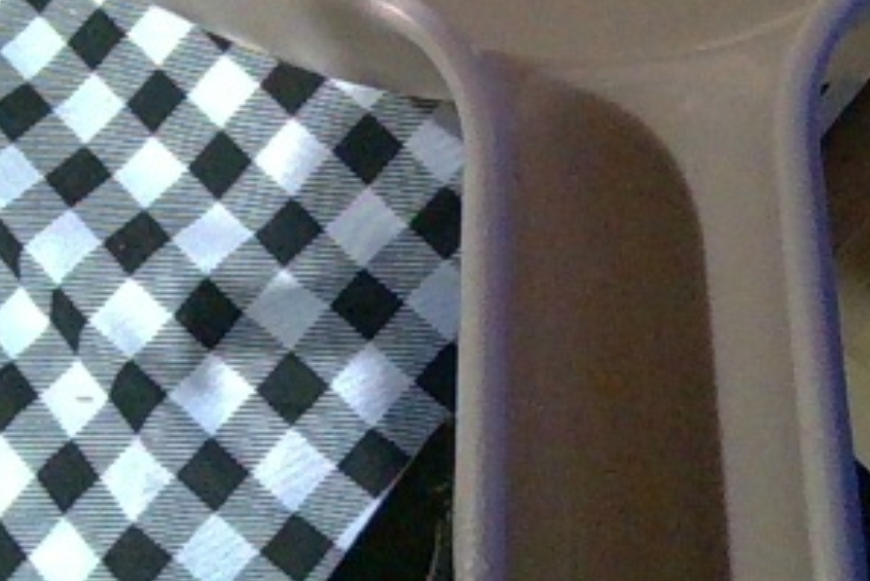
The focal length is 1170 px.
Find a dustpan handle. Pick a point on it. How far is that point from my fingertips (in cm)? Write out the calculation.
Where the fingertips would meet: pixel (629, 457), depth ≈ 10.2 cm
Dustpan handle: pixel (655, 474), depth ≈ 9.3 cm
Forward = object depth - fingertip depth = 9.3 - 10.2 = -0.9 cm
Right of the fingertips ≈ 0.1 cm
Down from the fingertips ≈ 0.0 cm
Straight-line distance = sqrt(forward^2 + right^2 + down^2) = sqrt((-0.9)^2 + 0.1^2 + 0.0^2) = 0.9 cm
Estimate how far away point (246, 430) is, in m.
0.21
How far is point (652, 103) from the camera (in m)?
0.11
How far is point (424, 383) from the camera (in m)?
0.21
